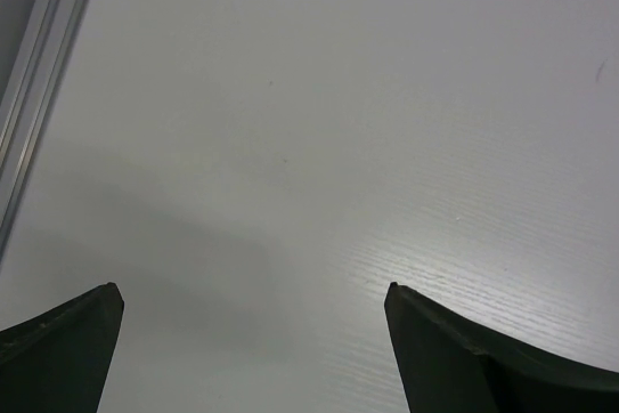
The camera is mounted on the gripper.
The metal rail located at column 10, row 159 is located 0.249m from the end effector's fingertips.
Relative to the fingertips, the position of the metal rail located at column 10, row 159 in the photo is higher.
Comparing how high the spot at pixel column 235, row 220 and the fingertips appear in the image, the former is higher.
